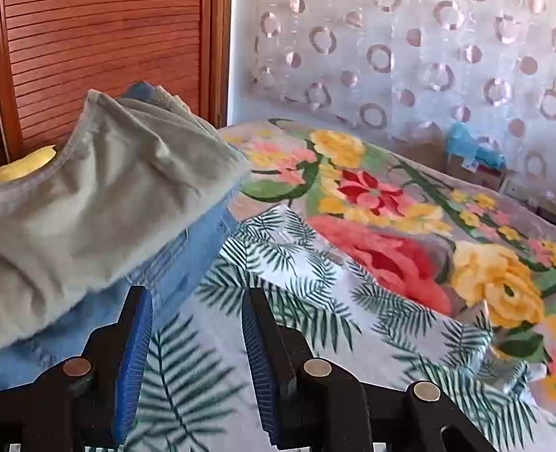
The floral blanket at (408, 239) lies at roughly 894 mm from the camera.
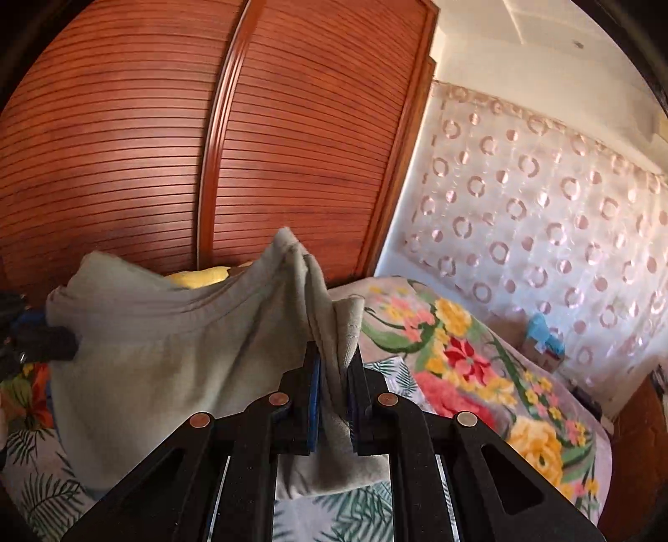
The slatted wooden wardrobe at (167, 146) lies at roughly 458 mm from the camera.
